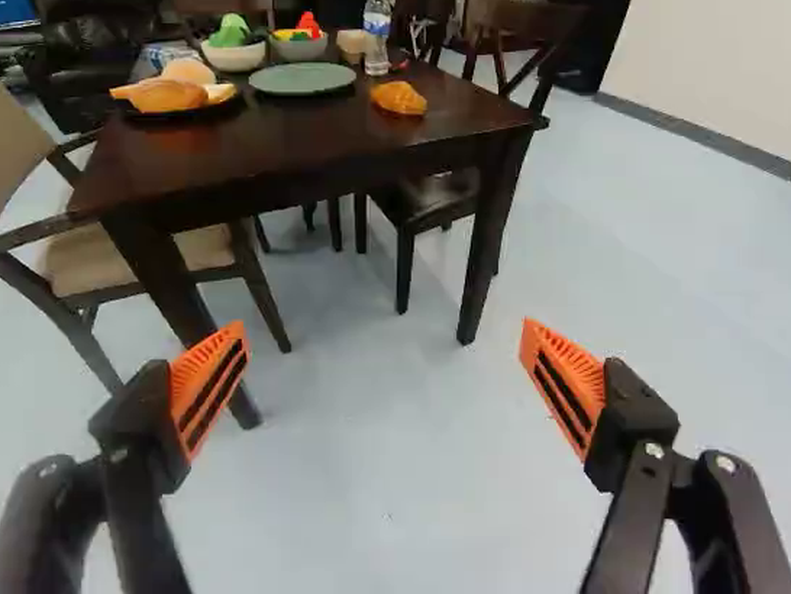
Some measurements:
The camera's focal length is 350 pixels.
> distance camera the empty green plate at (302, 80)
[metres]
0.835
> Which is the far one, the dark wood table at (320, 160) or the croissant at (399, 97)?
croissant
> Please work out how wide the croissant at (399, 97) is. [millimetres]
71
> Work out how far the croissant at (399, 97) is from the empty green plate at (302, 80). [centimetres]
31.2
